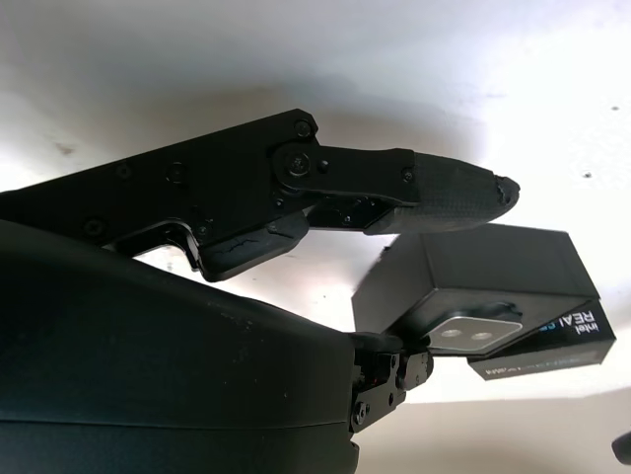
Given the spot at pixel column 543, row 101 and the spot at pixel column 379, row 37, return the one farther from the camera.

spot at pixel column 543, row 101

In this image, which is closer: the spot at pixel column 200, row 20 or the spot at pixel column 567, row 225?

spot at pixel column 200, row 20

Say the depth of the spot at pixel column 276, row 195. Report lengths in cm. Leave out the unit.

8.4

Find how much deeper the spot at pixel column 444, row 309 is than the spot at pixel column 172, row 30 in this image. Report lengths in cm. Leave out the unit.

7.6

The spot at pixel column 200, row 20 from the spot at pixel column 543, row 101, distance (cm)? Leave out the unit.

10.7

